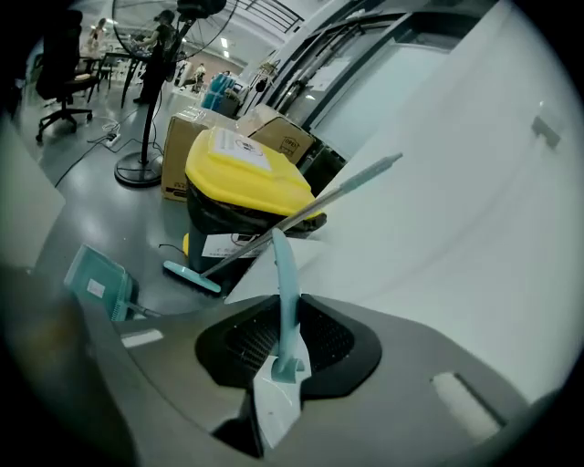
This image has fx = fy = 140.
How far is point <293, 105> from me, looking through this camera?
~51.8 inches.
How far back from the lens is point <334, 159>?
~42.0 inches.
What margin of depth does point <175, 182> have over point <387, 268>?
~12.8 inches.
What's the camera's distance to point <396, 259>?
~10.6 inches.
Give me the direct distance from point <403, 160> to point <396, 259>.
~9.3 inches.
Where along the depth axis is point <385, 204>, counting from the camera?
~11.7 inches.
